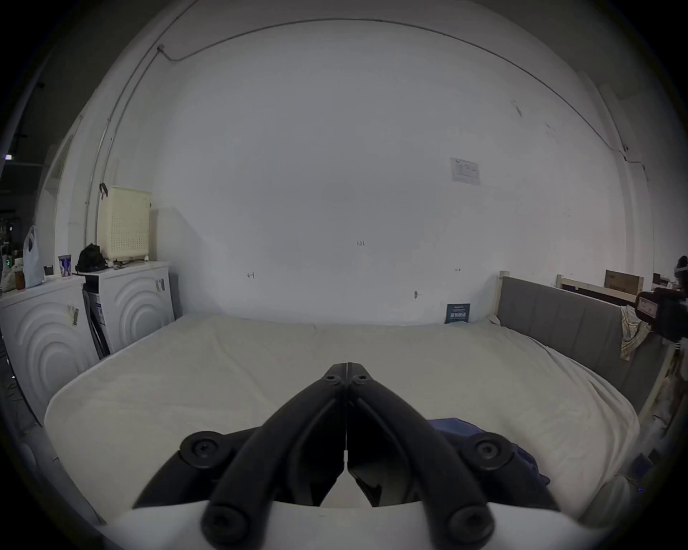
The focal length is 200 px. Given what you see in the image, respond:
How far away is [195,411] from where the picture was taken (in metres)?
0.37

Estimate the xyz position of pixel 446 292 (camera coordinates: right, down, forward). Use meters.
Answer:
(0.624, 0.105, 1.152)

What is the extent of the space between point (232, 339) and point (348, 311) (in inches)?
25.46

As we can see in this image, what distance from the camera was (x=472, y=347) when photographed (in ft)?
2.58

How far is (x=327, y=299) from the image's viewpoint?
115.6 centimetres

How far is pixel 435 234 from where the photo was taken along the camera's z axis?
43.60 inches

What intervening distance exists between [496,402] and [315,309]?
3.232 feet

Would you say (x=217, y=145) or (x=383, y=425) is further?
(x=217, y=145)

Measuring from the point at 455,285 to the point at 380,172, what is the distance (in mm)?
820

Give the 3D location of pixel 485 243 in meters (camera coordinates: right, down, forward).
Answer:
(0.915, -0.208, 1.111)

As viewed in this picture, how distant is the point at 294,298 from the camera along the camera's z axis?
1.16 meters

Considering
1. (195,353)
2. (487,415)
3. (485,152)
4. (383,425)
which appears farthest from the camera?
(485,152)

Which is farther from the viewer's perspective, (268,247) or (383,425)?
(268,247)

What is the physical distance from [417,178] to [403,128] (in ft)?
1.17

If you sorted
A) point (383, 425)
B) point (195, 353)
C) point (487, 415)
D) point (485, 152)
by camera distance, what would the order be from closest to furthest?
point (383, 425) < point (487, 415) < point (195, 353) < point (485, 152)

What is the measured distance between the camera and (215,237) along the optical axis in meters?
1.11

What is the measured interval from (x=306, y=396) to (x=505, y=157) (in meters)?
1.78

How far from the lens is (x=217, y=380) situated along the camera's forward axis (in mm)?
517

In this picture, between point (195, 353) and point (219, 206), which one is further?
point (219, 206)

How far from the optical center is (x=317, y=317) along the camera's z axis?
1169mm

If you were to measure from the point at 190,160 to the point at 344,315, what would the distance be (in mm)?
1541

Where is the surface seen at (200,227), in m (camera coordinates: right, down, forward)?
(-0.948, -0.320, 1.105)

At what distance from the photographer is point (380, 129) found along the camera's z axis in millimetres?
1020
